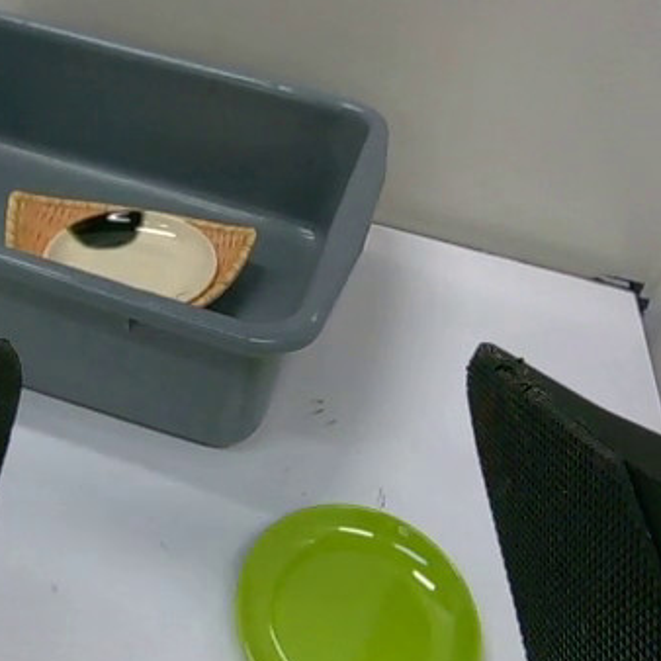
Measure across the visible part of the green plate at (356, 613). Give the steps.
Real span: about 15.1 cm
Edges: (237, 619), (478, 619)
Span in pixels = 478 - 237 = 241 px
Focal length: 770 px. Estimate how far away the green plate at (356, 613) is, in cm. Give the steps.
Distance = focal length * real span / span in pixels = 770 * 15.1 / 241 = 48.2 cm
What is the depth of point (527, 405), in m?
0.113
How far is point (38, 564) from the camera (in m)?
0.474
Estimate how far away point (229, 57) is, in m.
0.795
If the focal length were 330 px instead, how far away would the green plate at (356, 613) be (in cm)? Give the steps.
Distance = focal length * real span / span in pixels = 330 * 15.1 / 241 = 20.7 cm
